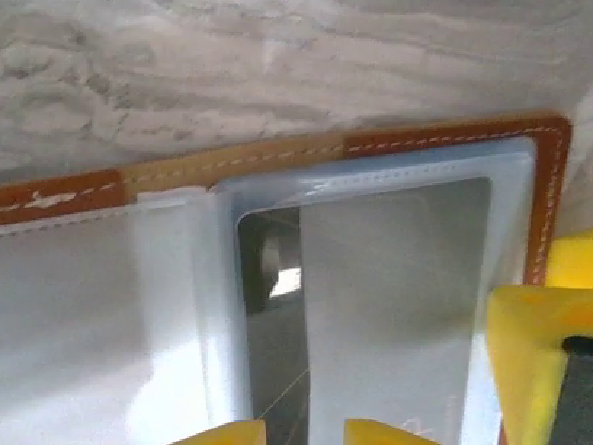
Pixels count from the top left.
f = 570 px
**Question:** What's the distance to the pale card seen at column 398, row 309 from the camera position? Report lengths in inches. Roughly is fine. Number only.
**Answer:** 5

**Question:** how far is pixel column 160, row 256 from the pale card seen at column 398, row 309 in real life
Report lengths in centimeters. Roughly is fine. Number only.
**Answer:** 5

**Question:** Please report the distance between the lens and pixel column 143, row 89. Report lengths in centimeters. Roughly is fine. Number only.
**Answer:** 10

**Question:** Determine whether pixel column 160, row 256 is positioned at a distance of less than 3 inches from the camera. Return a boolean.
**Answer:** false

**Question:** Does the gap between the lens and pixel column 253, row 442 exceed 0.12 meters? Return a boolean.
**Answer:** false

